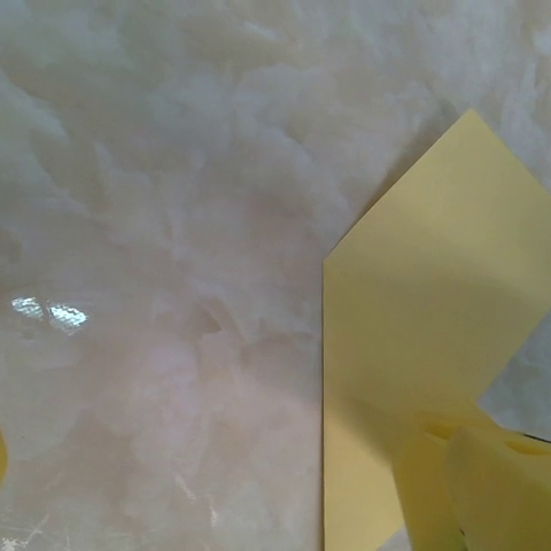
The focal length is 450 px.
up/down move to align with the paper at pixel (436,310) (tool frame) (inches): down 1.5
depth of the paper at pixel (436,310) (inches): 8.5
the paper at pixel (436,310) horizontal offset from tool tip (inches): right 4.0
